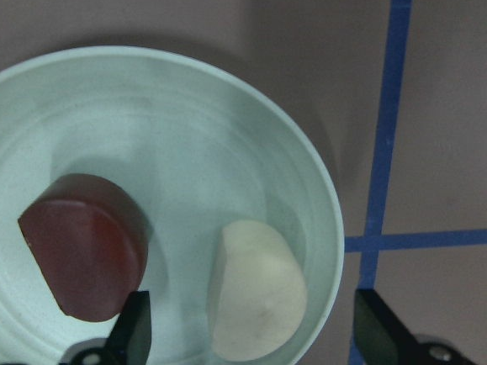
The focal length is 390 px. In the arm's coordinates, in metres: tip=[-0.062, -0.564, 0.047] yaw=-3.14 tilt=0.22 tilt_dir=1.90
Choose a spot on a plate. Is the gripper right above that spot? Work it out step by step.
Plate: pixel (202, 150)
Where the gripper would land: (246, 287)
Error right in the image ≈ -0.017 m
Error up in the image ≈ 0.054 m
Image right, in the arm's axes = (cos(yaw), sin(yaw)) = (cos(-3.14), sin(-3.14)) = (-1.000, -0.002)
Image up, in the arm's axes = (-sin(yaw), cos(yaw)) = (0.002, -1.000)
Move = error right × image right + error up × image up = -0.017 × (-1.000, -0.002) + 0.054 × (0.002, -1.000) = (0.017, -0.054) m
Target = tip + move = (-0.062, -0.564) + (0.017, -0.054) = (-0.045, -0.618) m
Distance to move = √(0.017² + (-0.054)²) = 0.057 m
Lined up (within 0.02 m)? 0.057 ≥ 0.02, so no
